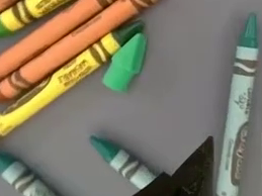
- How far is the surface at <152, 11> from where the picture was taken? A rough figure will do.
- Looks like 5 in.
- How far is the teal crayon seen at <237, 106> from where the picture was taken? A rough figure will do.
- Looks like 5 in.
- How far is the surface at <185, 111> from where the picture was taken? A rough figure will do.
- Looks like 6 in.
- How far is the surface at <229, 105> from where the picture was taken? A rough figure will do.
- Looks like 5 in.
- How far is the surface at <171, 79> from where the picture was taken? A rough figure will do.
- Looks like 5 in.
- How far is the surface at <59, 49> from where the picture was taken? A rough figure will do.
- Looks like 5 in.
